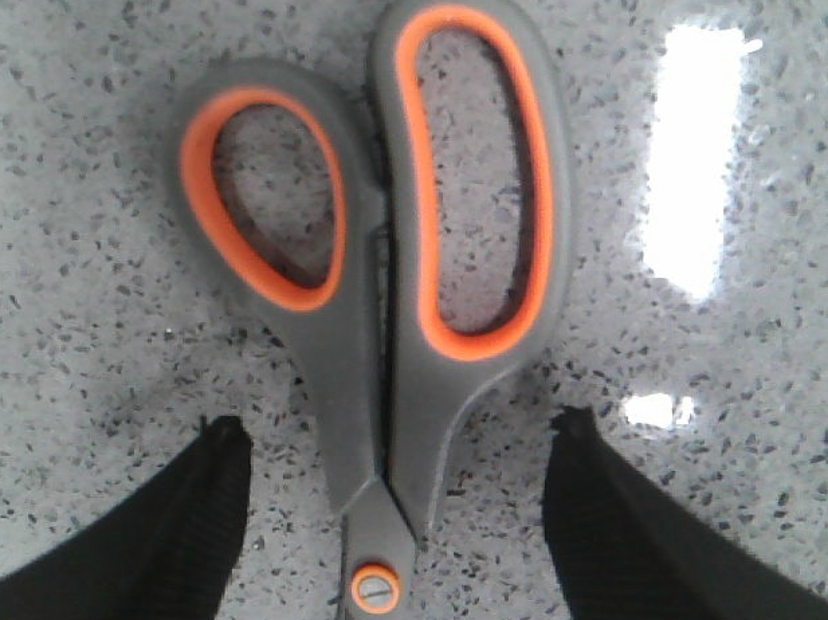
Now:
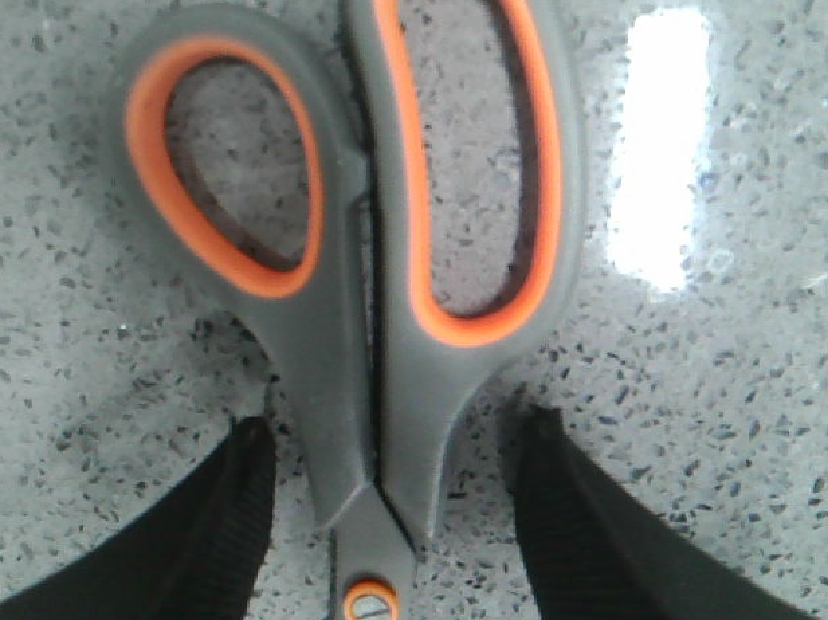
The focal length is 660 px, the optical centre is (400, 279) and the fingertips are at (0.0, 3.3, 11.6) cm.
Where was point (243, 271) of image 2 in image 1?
[274, 286]
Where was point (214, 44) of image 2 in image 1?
[257, 92]
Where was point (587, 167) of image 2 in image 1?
[578, 206]
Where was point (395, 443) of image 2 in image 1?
[401, 444]
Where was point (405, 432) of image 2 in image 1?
[410, 434]
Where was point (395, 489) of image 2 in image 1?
[400, 484]
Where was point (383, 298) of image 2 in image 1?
[395, 314]
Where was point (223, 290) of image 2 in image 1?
[255, 302]
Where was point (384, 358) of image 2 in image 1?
[394, 368]
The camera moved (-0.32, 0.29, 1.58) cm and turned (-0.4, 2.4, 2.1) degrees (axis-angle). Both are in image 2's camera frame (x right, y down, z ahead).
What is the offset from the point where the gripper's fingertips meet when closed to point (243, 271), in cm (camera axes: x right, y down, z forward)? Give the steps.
In image 1: (274, 286)
Lens distortion: small, but there's too little parallax to triangulate reliably
Depth by eye ~ 11.5 cm
Right of the camera = (x - centre x) * depth / focal length = (243 - 400) * 11.5 / 660 = -2.7 cm
Down from the camera = (y - centre y) * depth / focal length = (271 - 279) * 11.5 / 660 = -0.1 cm
From the fingertips = (right, down, depth) - fingertips = (-2.7, -0.1, 11.5) - (0.0, 3.3, 11.6) = (-2.7, -3.4, -0.1) cm
Would the fingertips close on that exact spot? no
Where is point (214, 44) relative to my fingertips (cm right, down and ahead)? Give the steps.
In image 1: (257, 92)
Lens distortion: small
Without the rotation = (257, 92) rotated by (0.4, -2.4, -2.1) degrees = (221, 91)
Shift in y = 91 - 44 = 47 px
Pixels from centre = 91 - 279 = -188 px
Depth = (focal length * move down - pixels from centre * move ahead) / shift = (660 * 0.29 - (-188) * 1.58) / 47 = (191.4 - (-297.04)) / 47 = 488.44 / 47 = 10.4 cm
Right of the camera = (x - centre x) * depth / focal length = (214 - 400) * 10.4 / 660 = -2.9 cm
Down from the camera = (y - centre y) * depth / focal length = (44 - 279) * 10.4 / 660 = -3.7 cm
From the fingertips = (right, down, depth) - fingertips = (-2.9, -3.7, 10.4) - (0.0, 3.3, 11.6) = (-2.9, -7.0, -1.2) cm
Would the fingertips close on that exact spot? no
